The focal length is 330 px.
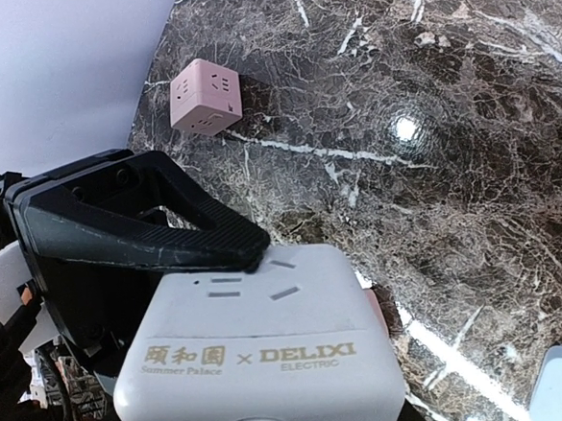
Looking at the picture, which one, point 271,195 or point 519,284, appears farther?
point 271,195

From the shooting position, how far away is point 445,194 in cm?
20.0

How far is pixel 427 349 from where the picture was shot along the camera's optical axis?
0.200 m

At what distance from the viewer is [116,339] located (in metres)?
0.132

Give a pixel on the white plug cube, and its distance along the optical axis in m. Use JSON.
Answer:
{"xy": [283, 361], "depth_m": 0.054}

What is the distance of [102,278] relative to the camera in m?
0.121

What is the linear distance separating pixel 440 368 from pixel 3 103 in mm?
718

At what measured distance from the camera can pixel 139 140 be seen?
541 millimetres

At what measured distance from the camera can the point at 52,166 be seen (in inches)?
21.44

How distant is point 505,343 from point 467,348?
0.027 m

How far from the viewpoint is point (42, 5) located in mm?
385

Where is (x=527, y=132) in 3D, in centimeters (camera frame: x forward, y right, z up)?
(16.1, 15.4, 4.9)

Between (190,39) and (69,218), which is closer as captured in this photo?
(69,218)

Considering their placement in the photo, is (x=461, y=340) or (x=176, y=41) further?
(x=176, y=41)

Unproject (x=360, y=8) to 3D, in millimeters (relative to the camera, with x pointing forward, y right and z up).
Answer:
(245, 71, 176)

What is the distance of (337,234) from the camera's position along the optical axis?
0.258 meters

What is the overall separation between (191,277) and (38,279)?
0.080m

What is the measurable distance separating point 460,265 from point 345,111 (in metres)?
0.147
